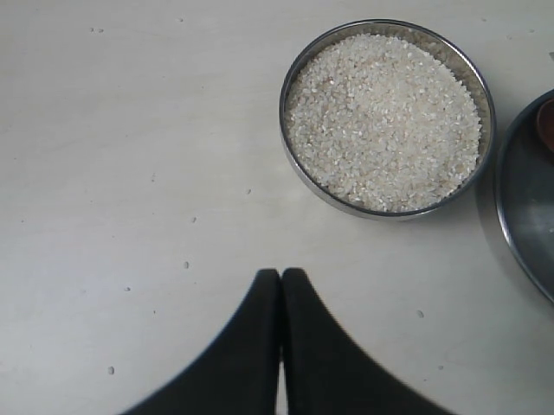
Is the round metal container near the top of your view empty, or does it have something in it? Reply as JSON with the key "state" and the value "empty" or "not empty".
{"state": "not empty"}
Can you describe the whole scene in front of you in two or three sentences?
A round metal container of white rice grains sits on a pale surface, with a few stray specks scattered around. Part of a dark round dish or pan, with something reddish-brown in it, shows at the right edge. The dark fingers of my gripper point in from the bottom.
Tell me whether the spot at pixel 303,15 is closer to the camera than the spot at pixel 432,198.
Nope
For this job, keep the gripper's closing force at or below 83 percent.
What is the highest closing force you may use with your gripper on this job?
83 percent
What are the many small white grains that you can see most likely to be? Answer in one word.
Rice
